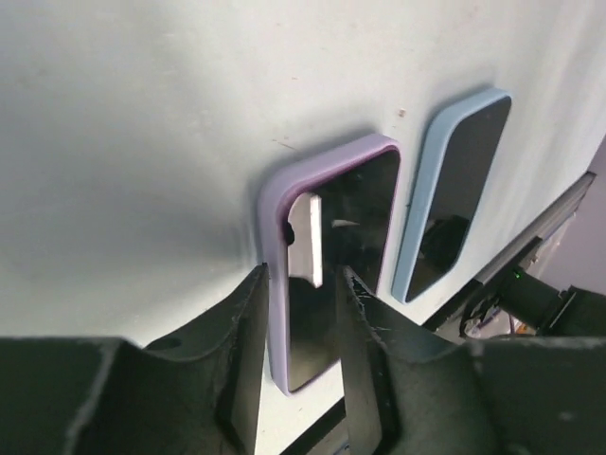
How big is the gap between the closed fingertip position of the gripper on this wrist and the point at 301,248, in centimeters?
1.1

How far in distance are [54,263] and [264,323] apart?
0.064m

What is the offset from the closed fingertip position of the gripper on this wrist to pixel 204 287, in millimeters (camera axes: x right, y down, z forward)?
(-39, 5, -3)

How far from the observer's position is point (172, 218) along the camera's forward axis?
12.2cm

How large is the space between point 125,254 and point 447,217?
0.203 m

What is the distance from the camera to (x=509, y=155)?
1.022ft

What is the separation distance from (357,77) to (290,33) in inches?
1.53

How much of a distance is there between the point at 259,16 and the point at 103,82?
49 millimetres

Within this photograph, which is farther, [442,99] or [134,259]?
[442,99]

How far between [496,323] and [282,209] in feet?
1.950

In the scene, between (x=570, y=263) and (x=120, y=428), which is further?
(x=570, y=263)

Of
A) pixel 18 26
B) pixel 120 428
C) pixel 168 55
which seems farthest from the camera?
pixel 168 55

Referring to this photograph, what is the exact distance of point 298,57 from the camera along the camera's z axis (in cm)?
12.5

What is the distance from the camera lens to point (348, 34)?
0.441ft

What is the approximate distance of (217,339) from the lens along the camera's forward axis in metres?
0.078

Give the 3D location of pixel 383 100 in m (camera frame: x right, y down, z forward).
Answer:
(0.035, -0.058, 0.166)

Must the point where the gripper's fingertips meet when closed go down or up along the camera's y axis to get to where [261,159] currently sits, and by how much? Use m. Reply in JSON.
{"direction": "up", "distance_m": 0.043}

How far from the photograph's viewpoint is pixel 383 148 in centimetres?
15.9

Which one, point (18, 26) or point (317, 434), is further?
point (317, 434)

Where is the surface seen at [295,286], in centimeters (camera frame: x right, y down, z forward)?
(-0.5, 2.5, 16.4)

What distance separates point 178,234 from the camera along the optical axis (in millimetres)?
126

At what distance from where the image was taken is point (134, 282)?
124mm

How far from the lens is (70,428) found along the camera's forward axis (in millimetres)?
30

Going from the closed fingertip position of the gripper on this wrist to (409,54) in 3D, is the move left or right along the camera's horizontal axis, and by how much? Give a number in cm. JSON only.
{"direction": "right", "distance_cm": 4.8}

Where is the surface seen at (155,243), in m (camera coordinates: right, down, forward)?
(-0.050, 0.004, 0.122)

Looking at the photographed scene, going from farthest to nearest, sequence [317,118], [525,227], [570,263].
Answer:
[570,263] > [525,227] > [317,118]

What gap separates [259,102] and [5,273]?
0.087 m
